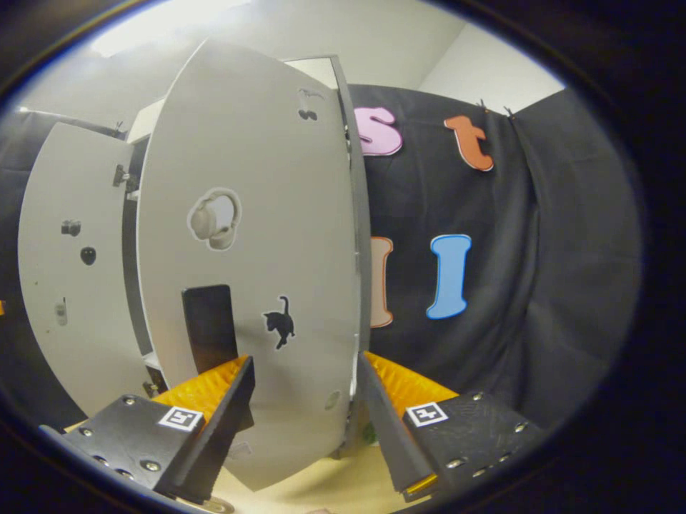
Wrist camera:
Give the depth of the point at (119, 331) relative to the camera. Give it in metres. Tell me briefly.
About 0.293 metres from the camera.
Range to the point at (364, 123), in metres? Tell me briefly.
About 0.680 metres from the camera.
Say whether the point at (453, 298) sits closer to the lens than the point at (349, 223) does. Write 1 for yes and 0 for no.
0
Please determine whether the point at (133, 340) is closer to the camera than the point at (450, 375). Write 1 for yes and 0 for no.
1
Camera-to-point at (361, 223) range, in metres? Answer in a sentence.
It's roughly 0.325 metres from the lens.
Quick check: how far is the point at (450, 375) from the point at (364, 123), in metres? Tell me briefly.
Just about 1.143 metres.
